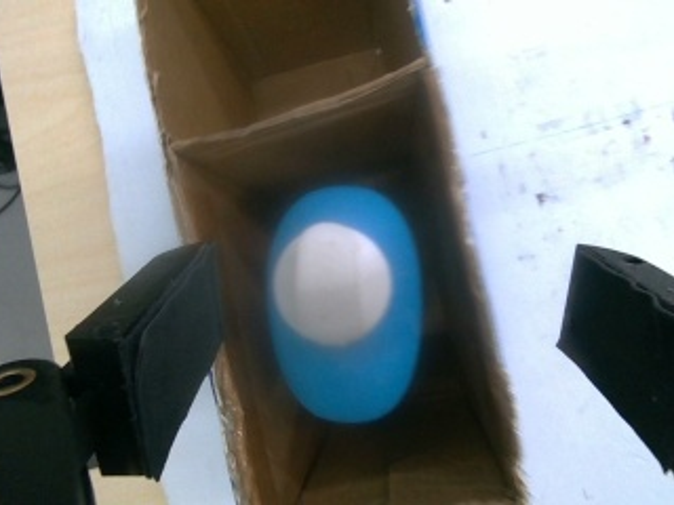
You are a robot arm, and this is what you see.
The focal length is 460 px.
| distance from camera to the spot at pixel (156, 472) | 3 inches |
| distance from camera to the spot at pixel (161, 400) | 3 inches |
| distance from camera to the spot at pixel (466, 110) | 12 inches |
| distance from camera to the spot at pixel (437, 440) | 8 inches |
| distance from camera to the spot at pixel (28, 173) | 15 inches |
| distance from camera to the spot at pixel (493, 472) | 6 inches |
